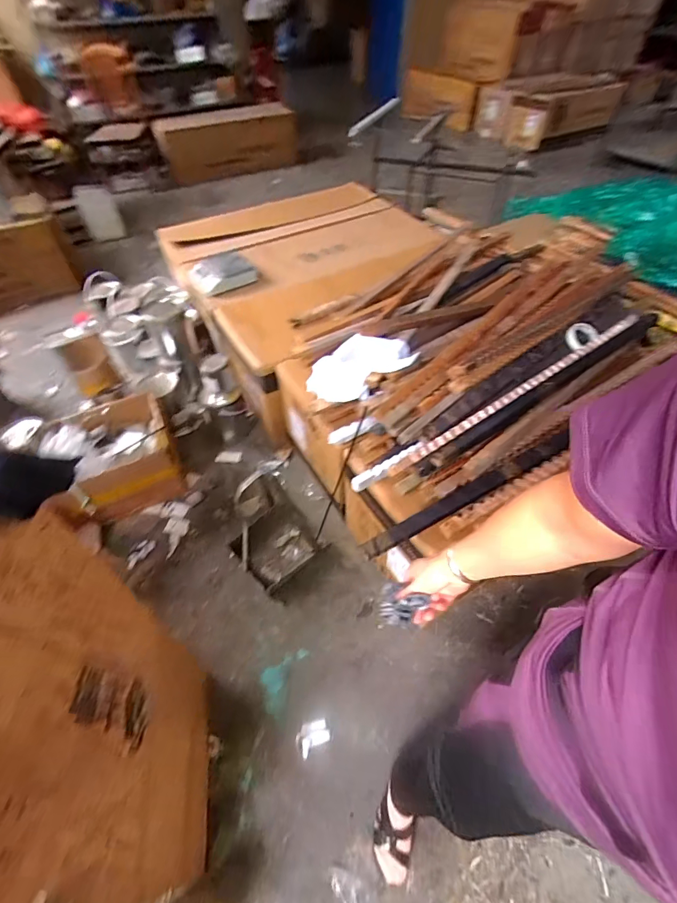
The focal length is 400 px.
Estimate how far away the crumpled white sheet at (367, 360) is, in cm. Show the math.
Opposite edges: (313, 395), (400, 338)
Actual span ~ 29.7 cm
Span in pixels = sqrt((400 - 313)**2 + (395 - 338)**2) = 104 px
Depth = focal length * actual span / span in pixels = 400 * 29.7 / 104 = 114.2 cm
